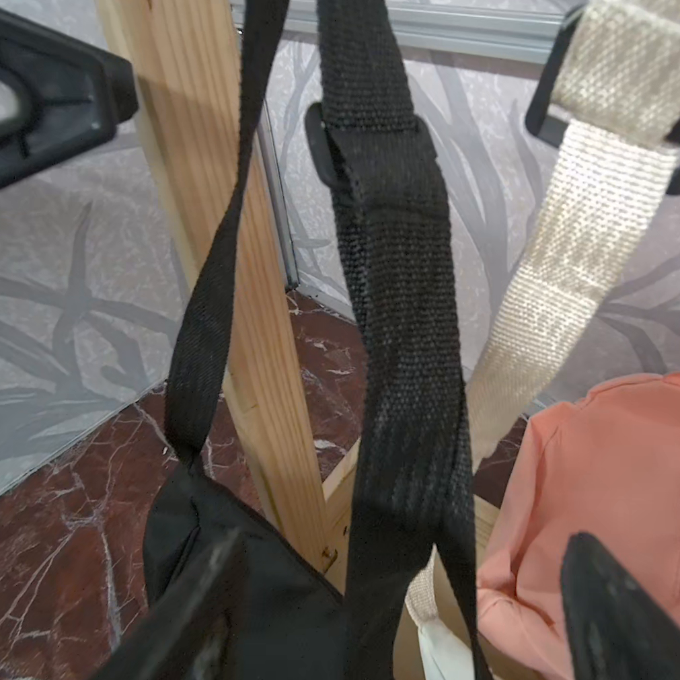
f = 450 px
Question: What's the along-axis gap between the gripper tips and the orange bag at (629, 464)? Measure in mm. Just the number.
Answer: 205

Question: Where's the orange bag relative to the claw, left or right?
Answer: right

